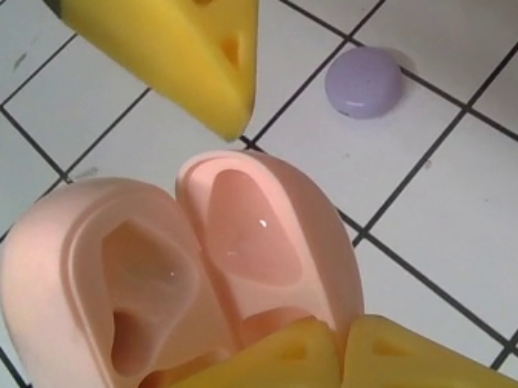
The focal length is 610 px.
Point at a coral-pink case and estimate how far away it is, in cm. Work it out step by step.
Location: (136, 285)
Edge pixels: (13, 337), (337, 212)
Span in the image = √((337 − 13)² + (337 − 212)²) = 347 px
Real span ≈ 4.9 cm
Distance from the camera = focal length × real span / span in the image = 610 × 4.9 / 347 = 8.6 cm
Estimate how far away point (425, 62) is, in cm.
39.9
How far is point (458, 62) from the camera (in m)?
0.393
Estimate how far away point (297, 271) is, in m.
0.084
